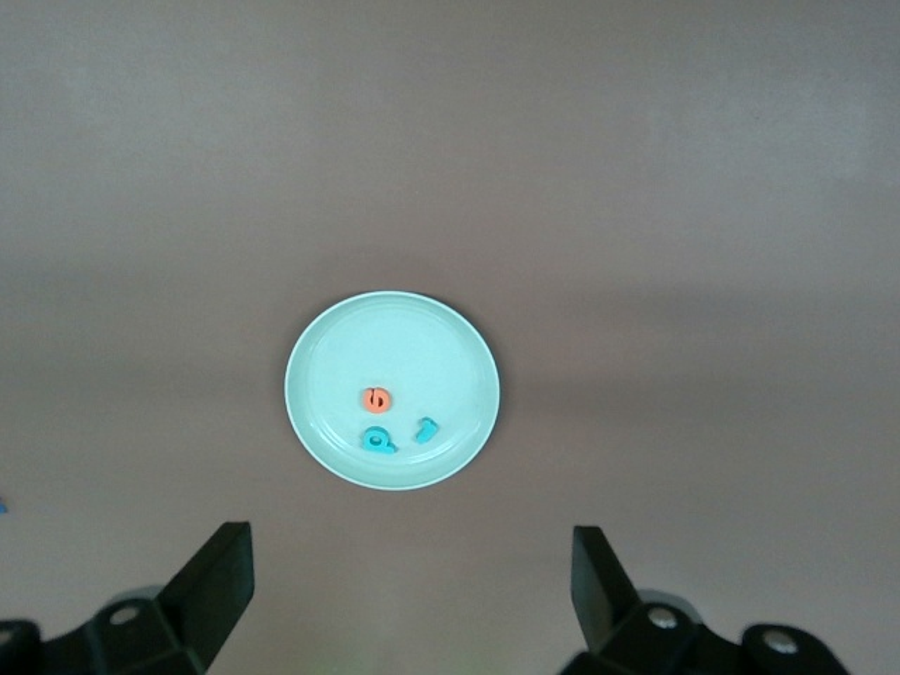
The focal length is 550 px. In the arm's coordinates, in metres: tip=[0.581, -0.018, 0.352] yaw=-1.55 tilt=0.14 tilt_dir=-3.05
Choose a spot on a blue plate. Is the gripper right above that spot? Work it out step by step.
Blue plate: pixel (395, 355)
Going straight down, the gripper lands at: (433, 310)
Gap right in the image: about -0.037 m
Gap up in the image: about -0.046 m
Image right, in the arm's axes = (cos(yaw), sin(yaw)) = (cos(-1.55), sin(-1.55)) = (0.021, -1.000)
Image up, in the arm's axes = (-sin(yaw), cos(yaw)) = (1.000, 0.021)
Move = gap right * image right + gap up * image up = -0.037 * (0.021, -1.000) + (-0.046) * (1.000, 0.021) = (-0.047, 0.036) m
Target = tip + move = (0.581, -0.018) + (-0.047, 0.036) = (0.534, 0.018) m
Distance to move = sqrt((-0.047)^2 + 0.036^2) = 0.059 m
Lined up (within 0.02 m)? 0.059 >= 0.02, so no
